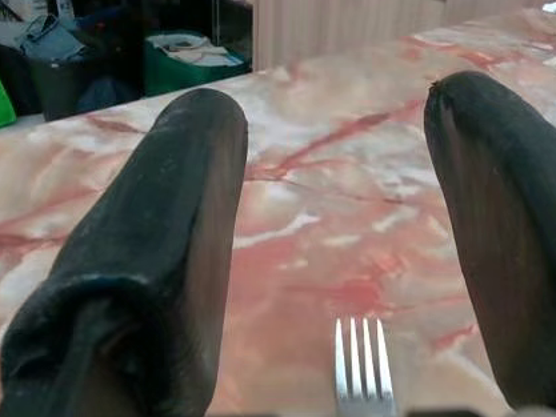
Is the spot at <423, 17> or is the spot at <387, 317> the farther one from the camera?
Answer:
spot at <423, 17>
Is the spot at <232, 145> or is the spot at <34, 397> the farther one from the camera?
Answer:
spot at <232, 145>
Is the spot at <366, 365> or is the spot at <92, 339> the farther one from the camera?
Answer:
spot at <366, 365>
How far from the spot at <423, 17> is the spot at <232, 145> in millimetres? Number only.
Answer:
980
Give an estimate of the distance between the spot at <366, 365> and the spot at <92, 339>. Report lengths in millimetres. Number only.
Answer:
185
